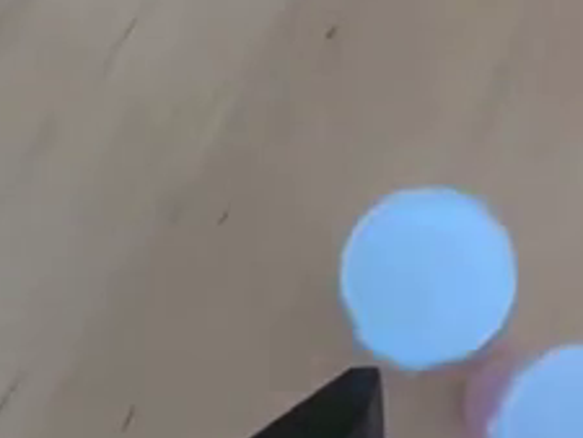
Which is closer to where the photo was taken from, point (555, 172) or point (356, 255)?
Answer:
point (356, 255)
Guess how far point (180, 138) is from the lens. (Unit: cm)
Answer:
18.9
How far does point (242, 358) lie from the point of view of this shot, in cm?
Answer:
18.2
What's the distance to point (146, 312) from the camera position, in cm?
Answer:
18.4
distance camera point (454, 146)
(Unit: cm)
Answer:
18.5
